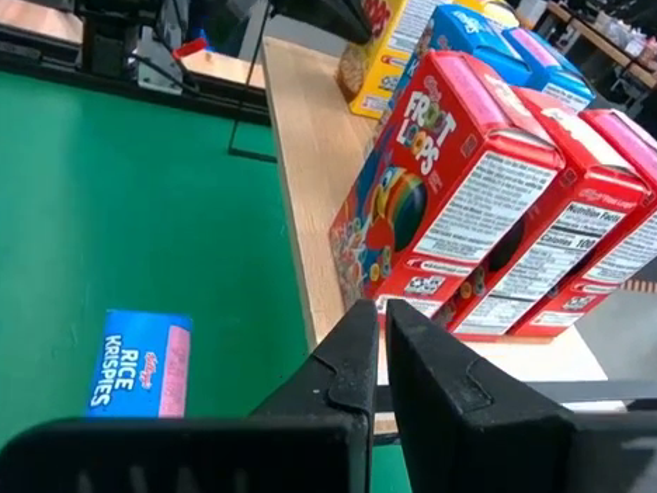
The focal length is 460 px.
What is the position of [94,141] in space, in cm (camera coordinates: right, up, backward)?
(-24.2, 10.9, -48.2)

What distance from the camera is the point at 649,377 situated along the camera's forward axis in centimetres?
185.9

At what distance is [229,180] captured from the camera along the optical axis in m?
0.516

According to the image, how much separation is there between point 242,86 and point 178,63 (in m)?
0.089

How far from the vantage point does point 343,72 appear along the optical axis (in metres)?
0.425

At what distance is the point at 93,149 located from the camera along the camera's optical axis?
0.471 meters

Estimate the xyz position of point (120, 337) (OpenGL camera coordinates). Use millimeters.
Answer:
(-95, -42, -213)

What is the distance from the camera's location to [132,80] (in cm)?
54.6

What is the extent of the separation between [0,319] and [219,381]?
0.511 ft

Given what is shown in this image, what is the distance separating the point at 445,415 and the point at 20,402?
319 millimetres

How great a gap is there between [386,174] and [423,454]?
6.43 inches

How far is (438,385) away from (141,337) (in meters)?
0.182

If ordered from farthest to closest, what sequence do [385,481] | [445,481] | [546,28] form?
[546,28], [385,481], [445,481]

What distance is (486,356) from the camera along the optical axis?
0.255 m

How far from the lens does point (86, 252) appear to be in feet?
1.261

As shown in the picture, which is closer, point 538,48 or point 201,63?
point 538,48

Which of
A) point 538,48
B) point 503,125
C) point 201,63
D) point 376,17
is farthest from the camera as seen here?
point 201,63

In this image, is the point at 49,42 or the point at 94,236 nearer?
the point at 94,236

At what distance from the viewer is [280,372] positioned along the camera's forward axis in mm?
371

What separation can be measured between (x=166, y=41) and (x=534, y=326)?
51.1 cm

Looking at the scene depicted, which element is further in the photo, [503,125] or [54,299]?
[54,299]

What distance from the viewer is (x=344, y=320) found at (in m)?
0.092

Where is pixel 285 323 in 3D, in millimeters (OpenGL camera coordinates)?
(-37, -68, -406)
